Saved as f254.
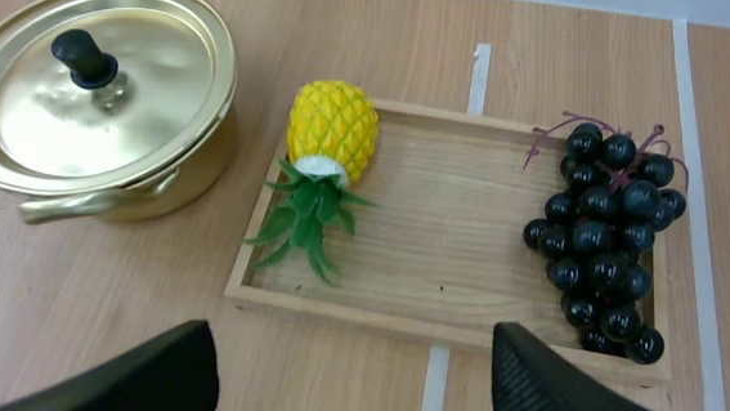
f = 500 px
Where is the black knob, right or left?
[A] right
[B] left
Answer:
B
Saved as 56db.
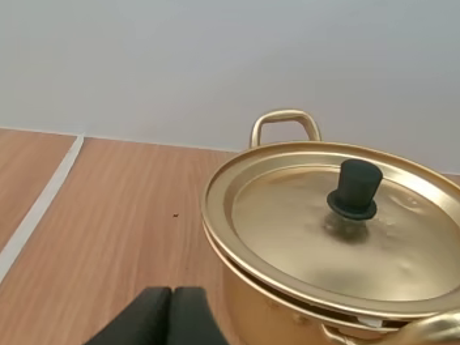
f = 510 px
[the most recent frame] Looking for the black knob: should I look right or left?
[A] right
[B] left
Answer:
A
